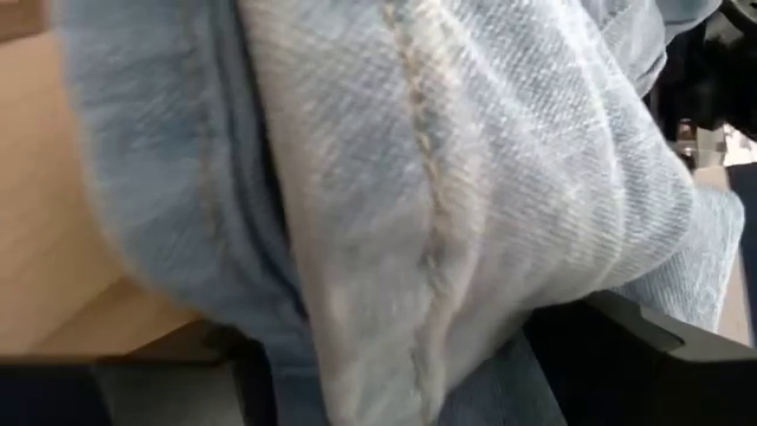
the light grey-blue garment near (154, 113) horizontal side vs hand: Left
measured depth of the light grey-blue garment near (154, 113): 0.059 metres
